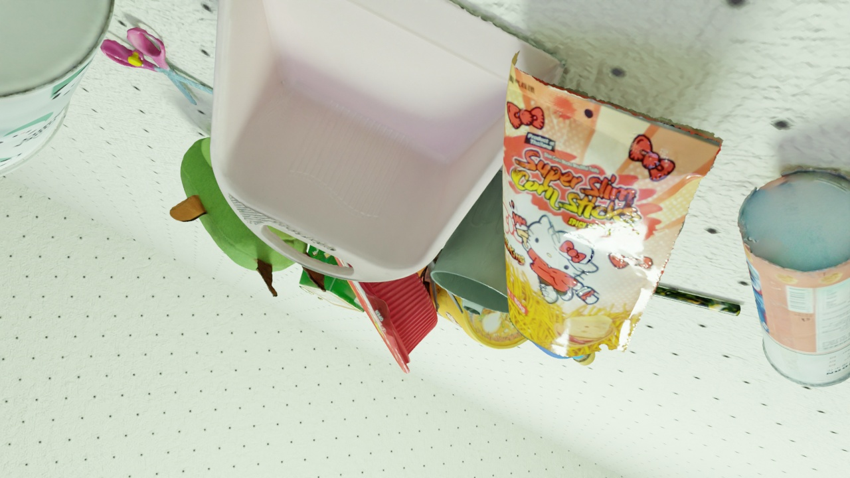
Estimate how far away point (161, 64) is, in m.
0.61
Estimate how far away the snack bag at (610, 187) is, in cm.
39.4
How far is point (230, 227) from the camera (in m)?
0.70
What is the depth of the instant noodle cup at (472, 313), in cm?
69.8
